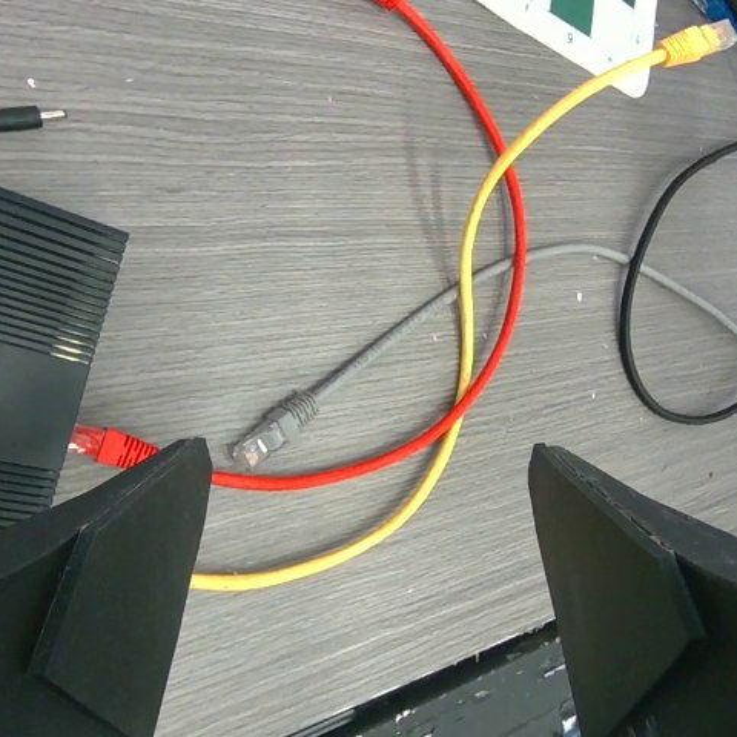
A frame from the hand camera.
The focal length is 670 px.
> If the image were rotated 180 degrees, which side of the red plug seen at (108, 447) would the gray plug seen at (266, 436) be on, right or left?
Left.
> Sorting the gray plug seen at (266, 436) and the red plug seen at (108, 447) by pixel x in descending order, which comes first, the red plug seen at (108, 447) or the gray plug seen at (266, 436)?
The gray plug.
